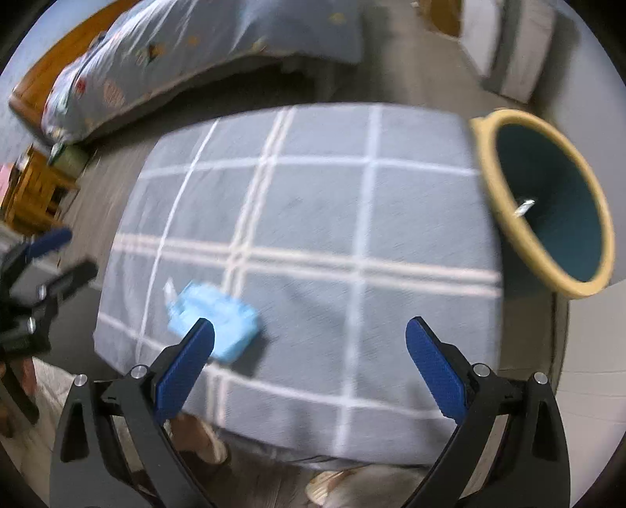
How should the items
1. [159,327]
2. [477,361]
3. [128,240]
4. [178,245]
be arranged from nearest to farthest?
1. [477,361]
2. [159,327]
3. [178,245]
4. [128,240]

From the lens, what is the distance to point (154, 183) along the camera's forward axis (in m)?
0.319

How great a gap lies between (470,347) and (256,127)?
37.4cm

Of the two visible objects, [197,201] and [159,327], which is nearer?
[159,327]

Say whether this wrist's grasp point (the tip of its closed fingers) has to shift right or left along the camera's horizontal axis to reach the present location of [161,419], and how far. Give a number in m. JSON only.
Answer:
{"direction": "left", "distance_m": 0.048}

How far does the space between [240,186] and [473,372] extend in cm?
28.8

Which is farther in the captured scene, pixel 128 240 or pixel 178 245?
pixel 128 240

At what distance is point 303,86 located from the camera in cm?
66.9

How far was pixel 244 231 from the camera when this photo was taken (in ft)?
0.841

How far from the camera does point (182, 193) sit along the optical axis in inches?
11.68

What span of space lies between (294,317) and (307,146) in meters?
0.202

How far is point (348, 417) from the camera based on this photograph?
174 mm

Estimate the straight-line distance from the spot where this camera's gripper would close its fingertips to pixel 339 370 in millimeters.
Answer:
91

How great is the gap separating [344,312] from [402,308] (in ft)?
0.169

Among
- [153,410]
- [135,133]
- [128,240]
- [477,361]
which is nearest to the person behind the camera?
[153,410]

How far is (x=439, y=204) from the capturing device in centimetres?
21.8

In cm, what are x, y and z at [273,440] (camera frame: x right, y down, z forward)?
(-3.5, 17.6, 17.7)

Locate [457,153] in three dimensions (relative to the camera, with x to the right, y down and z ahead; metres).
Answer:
(0.176, -0.123, 0.230)

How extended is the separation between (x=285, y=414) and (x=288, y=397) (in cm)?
1.8

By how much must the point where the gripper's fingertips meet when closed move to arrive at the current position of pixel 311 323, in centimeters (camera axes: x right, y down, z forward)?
(0.0, 2.4, 8.0)

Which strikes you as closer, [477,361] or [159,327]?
[477,361]

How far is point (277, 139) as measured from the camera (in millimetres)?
290

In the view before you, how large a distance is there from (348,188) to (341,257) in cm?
7.7

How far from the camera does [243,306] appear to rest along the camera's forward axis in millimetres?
212

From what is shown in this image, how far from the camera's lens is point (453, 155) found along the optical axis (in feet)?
0.757

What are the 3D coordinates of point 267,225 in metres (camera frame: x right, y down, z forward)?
(-0.045, -0.033, 0.253)

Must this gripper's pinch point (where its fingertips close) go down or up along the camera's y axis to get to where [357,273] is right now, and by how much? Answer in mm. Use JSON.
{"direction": "up", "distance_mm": 21}
